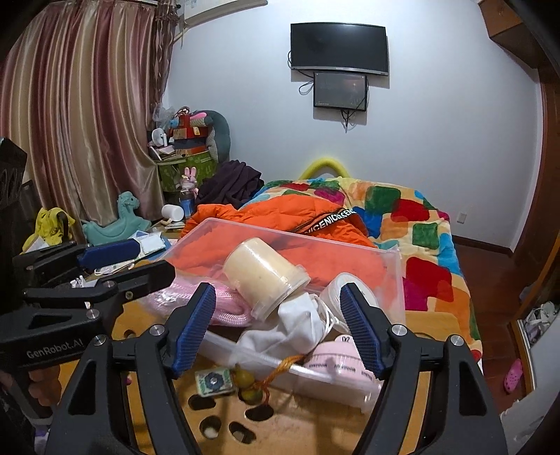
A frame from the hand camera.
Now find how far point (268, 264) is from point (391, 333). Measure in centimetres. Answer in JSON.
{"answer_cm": 13.0}
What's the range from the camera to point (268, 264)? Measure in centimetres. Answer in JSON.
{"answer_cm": 18.8}
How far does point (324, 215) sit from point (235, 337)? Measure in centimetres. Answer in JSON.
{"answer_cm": 27.3}
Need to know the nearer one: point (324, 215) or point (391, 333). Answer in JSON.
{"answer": "point (391, 333)"}
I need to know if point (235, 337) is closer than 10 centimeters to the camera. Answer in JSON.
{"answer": false}
